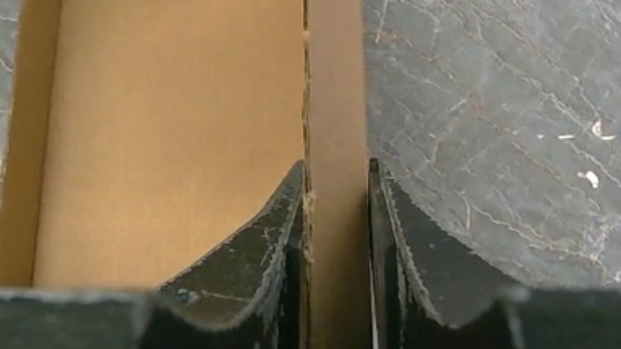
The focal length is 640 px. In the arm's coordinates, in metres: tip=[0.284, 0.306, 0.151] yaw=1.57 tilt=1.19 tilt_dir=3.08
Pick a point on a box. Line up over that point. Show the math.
Box: at (188, 57)
Where the gripper would land: (341, 176)
Gap right in the picture ≈ -0.051 m
Gap up in the picture ≈ 0.078 m
Picture right, in the arm's axes = (cos(yaw), sin(yaw)) = (cos(1.57), sin(1.57)) = (0.001, 1.000)
Picture up, in the arm's axes = (-sin(yaw), cos(yaw)) = (-1.000, 0.001)
Move = gap right · picture right + gap up · picture up = -0.051 · (0.001, 1.000) + 0.078 · (-1.000, 0.001) = (-0.078, -0.051) m
New position = tip + move = (0.284, 0.306) + (-0.078, -0.051) = (0.206, 0.255) m
Length of the move = √((-0.078)² + (-0.051)²) = 0.093 m
Lined up before the move (within 0.02 m)? 0.093 ≥ 0.02, so no
